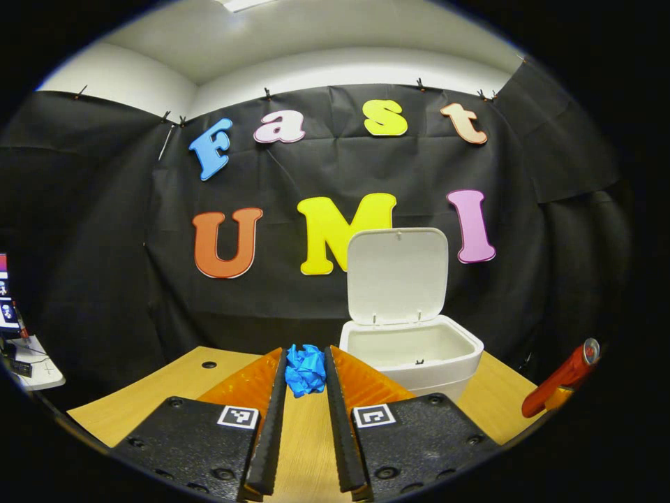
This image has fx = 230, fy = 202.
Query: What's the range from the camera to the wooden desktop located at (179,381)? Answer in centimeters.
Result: around 40.4 cm
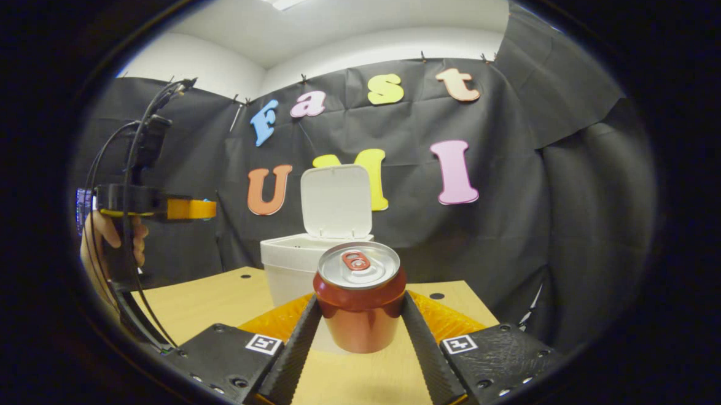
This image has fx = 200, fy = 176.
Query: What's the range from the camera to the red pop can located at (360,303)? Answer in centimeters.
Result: around 10.0 cm
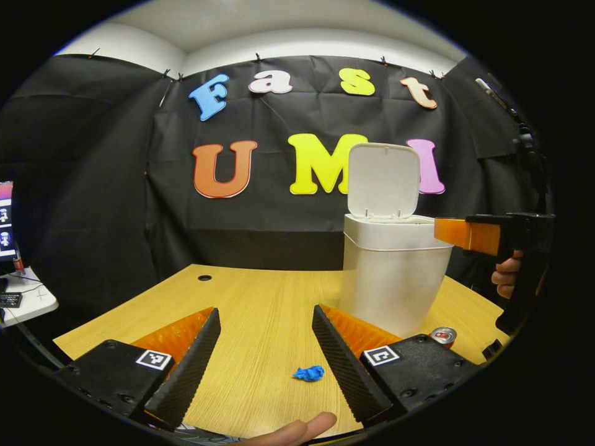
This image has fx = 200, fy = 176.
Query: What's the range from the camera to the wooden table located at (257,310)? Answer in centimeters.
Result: around 42.7 cm
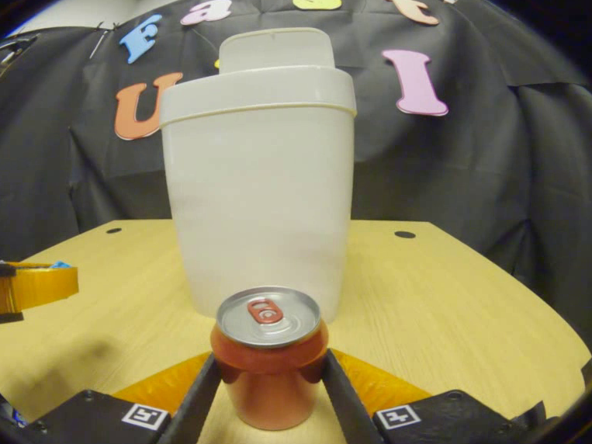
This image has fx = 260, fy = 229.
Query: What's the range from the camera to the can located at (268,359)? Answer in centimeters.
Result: around 9.8 cm
